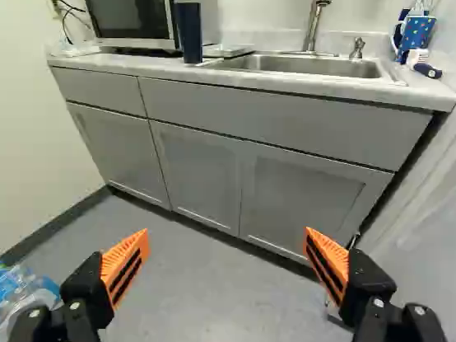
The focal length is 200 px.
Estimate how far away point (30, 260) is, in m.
0.954
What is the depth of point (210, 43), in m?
0.981
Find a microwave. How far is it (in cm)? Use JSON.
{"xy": [128, 12], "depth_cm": 74.6}
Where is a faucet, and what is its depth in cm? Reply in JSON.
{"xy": [315, 18], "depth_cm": 71.1}
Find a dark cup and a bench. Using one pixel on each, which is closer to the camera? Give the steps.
Dark cup: pixel (190, 33), depth: about 61.2 cm
Bench: pixel (283, 83), depth: about 49.9 cm
Comparison: 49.9 < 61.2
Answer: bench
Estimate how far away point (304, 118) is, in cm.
51.8
